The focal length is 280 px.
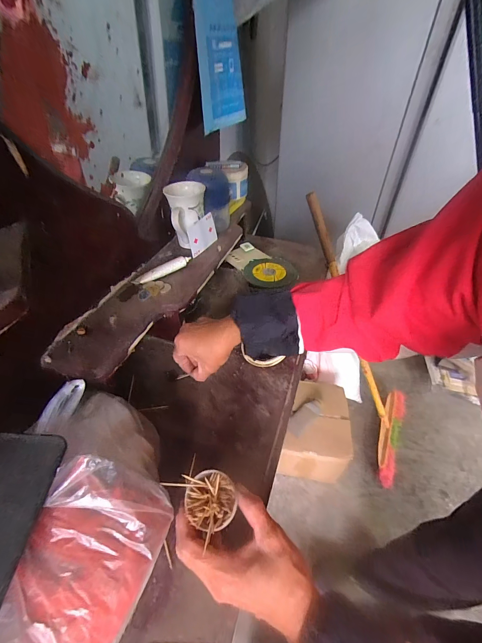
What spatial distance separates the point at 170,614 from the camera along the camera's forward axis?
27.7 cm

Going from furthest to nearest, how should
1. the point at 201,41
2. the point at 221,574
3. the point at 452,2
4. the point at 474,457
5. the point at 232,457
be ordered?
1. the point at 474,457
2. the point at 452,2
3. the point at 201,41
4. the point at 232,457
5. the point at 221,574

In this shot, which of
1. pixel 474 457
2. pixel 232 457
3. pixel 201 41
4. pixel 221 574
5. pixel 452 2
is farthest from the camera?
pixel 474 457

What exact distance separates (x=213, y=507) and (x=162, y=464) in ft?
0.40

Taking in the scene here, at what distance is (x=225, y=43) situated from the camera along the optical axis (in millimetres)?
595

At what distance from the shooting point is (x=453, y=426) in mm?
1178

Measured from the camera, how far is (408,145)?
39.62 inches

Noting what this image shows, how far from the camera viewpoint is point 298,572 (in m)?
0.25

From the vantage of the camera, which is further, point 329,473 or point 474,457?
point 474,457

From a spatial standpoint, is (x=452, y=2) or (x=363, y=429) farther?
(x=363, y=429)

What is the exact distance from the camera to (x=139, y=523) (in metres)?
0.26

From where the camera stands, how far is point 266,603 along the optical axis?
24.5 cm

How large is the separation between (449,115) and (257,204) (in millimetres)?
976

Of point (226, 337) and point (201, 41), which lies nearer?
point (226, 337)

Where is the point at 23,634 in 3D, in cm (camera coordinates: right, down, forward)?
(-15.0, 21.7, 19.7)

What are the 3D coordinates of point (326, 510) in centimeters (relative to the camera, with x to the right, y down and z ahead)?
(29.2, 64.5, 96.9)

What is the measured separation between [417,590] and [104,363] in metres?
0.89

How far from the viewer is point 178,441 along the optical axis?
0.39 m

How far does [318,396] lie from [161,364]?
65.9 cm

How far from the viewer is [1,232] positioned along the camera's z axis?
11.14 inches

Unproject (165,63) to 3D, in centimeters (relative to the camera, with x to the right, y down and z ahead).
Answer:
(-14.0, -48.0, 52.9)

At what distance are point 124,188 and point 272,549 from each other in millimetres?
577

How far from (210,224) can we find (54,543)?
519 mm
